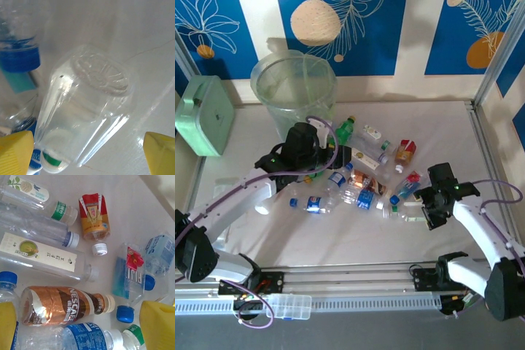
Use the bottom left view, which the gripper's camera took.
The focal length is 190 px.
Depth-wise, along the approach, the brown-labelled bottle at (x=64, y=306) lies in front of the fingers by 5in.
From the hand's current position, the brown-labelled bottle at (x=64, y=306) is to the left.
